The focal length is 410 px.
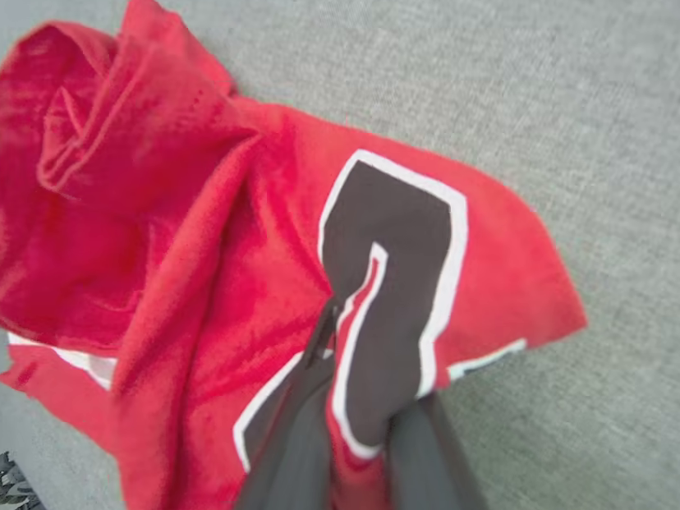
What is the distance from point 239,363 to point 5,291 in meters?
0.10

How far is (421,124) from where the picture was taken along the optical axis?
139 millimetres

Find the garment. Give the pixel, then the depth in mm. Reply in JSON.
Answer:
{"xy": [148, 221], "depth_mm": 162}

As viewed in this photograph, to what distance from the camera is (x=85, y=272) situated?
0.543ft

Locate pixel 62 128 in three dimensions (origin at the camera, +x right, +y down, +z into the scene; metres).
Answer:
(-0.100, -0.045, 0.145)

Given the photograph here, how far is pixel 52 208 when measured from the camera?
15.6 cm

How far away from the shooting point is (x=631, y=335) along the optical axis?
0.10 metres

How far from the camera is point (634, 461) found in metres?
0.10

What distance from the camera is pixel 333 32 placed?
161 millimetres

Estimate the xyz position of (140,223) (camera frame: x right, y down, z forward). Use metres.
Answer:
(-0.081, -0.013, 0.164)

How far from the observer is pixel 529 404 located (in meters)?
0.11

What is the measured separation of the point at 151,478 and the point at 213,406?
35mm

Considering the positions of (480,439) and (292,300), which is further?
(292,300)

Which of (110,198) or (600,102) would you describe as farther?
(110,198)

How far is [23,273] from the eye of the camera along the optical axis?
0.16 m

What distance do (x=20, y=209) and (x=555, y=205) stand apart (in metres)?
0.19
